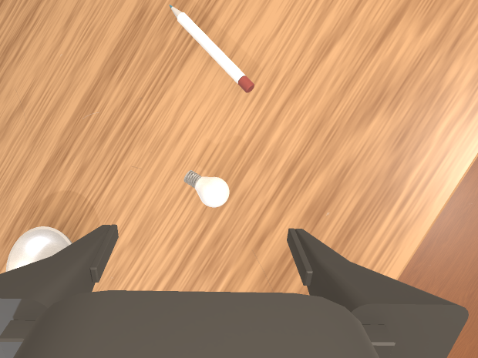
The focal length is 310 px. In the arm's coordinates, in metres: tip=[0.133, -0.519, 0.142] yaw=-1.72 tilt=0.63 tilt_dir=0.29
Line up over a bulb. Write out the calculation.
Bulb: pixel (208, 189)
Where the gripper would land if lowered vertically: (257, 222)
Error right in the picture ≈ -0.040 m
Error up in the picture ≈ 0.029 m
Picture right, in the arm's axes = (cos(yaw), sin(yaw)) = (cos(-1.72), sin(-1.72)) = (-0.149, -0.989)
Picture up, in the arm's axes = (-sin(yaw), cos(yaw)) = (0.989, -0.149)
Move = error right × picture right + error up × picture up = -0.040 × (-0.149, -0.989) + 0.029 × (0.989, -0.149) = (0.035, 0.035) m
New position = tip + move = (0.133, -0.519) + (0.035, 0.035) = (0.168, -0.484) m
Distance to move = √(0.035² + 0.035²) = 0.049 m
Lined up before moving (within 0.02 m)? 0.049 ≥ 0.02, so no
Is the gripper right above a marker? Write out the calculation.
Marker: pixel (213, 51)
Where the gripper would land if lowered vertically: (257, 222)
Error right in the picture ≈ -0.044 m
Error up in the picture ≈ 0.172 m
Picture right, in the arm's axes = (cos(yaw), sin(yaw)) = (cos(-1.72), sin(-1.72)) = (-0.149, -0.989)
Picture up, in the arm's axes = (-sin(yaw), cos(yaw)) = (0.989, -0.149)
Move = error right × picture right + error up × picture up = -0.044 × (-0.149, -0.989) + 0.172 × (0.989, -0.149) = (0.177, 0.018) m
New position = tip + move = (0.133, -0.519) + (0.177, 0.018) = (0.310, -0.501) m
Distance to move = √(0.177² + 0.018²) = 0.178 m
Lined up (within 0.02 m)? 0.178 ≥ 0.02, so no
